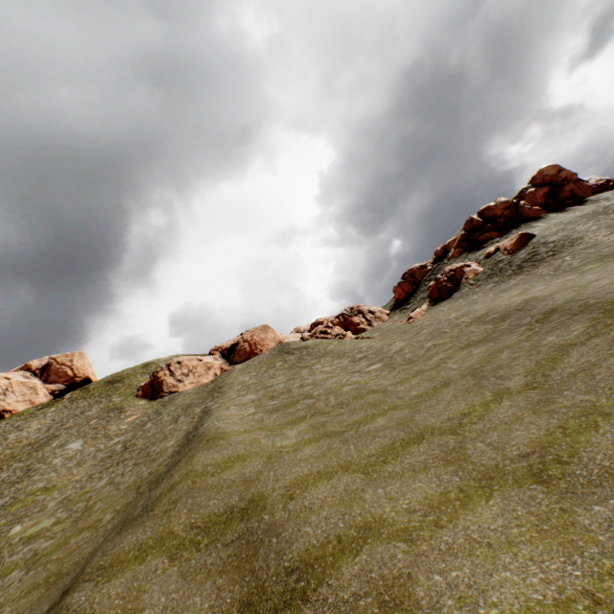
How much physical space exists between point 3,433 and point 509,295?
2740 inches

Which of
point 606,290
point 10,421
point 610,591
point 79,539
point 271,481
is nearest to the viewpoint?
point 610,591

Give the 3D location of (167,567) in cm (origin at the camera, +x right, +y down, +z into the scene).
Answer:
(-388, 724, 853)

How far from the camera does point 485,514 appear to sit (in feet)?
20.3

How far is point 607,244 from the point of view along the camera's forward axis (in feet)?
68.0

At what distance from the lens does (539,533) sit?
17.4 ft

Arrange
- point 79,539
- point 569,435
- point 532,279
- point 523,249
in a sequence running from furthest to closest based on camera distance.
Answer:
point 523,249
point 532,279
point 79,539
point 569,435

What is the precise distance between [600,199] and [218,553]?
5057 cm

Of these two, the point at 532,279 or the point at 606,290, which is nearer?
the point at 606,290

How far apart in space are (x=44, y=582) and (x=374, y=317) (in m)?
42.0

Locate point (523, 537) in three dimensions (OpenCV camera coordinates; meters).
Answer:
(3.78, 4.03, 5.36)

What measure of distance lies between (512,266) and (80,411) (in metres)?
63.3

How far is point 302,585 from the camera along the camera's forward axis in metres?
6.27

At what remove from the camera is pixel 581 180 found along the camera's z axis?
4166 cm

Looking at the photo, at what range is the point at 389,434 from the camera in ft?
36.4

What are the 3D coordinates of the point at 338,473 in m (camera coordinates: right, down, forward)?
(0.99, 5.28, 9.73)

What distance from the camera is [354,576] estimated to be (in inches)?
231

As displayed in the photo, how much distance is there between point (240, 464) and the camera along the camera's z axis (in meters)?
12.5

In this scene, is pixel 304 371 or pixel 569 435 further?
pixel 304 371

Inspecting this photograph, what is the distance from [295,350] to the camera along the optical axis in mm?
36000

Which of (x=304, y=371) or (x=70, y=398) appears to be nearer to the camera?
(x=304, y=371)

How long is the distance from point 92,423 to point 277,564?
42.9 m

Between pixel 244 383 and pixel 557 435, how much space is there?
26.5 m
